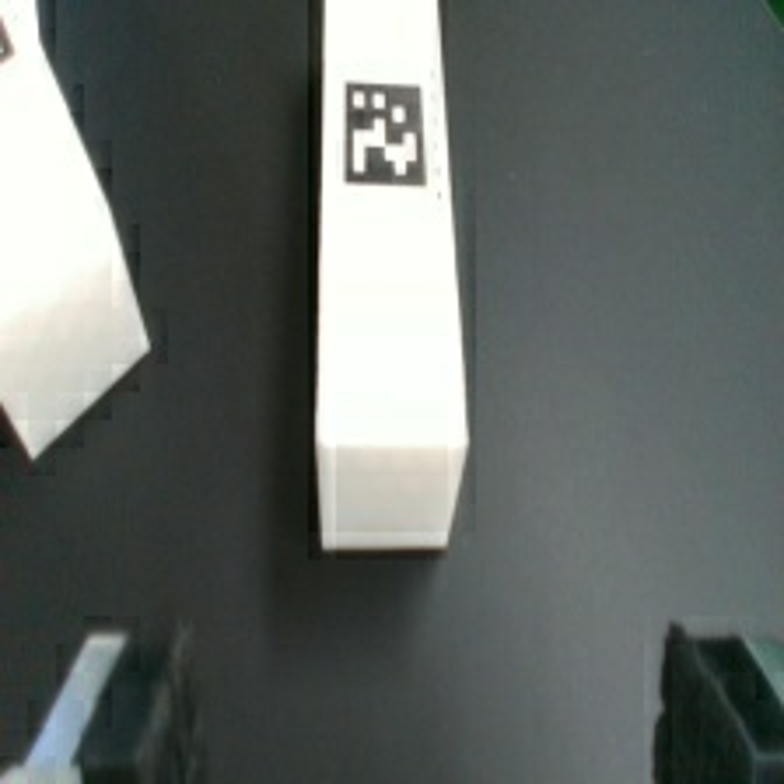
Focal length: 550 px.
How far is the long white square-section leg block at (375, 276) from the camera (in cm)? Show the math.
True size ≈ 3.2 cm
Edges: (313, 276), (460, 276)
Size in the image = 460 - 313 = 147 px
Distance = focal length * true size / size in the image = 550 * 3.2 / 147 = 12.0 cm
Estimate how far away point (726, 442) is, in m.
0.15
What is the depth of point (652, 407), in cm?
15.3
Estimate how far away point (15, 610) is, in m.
0.12
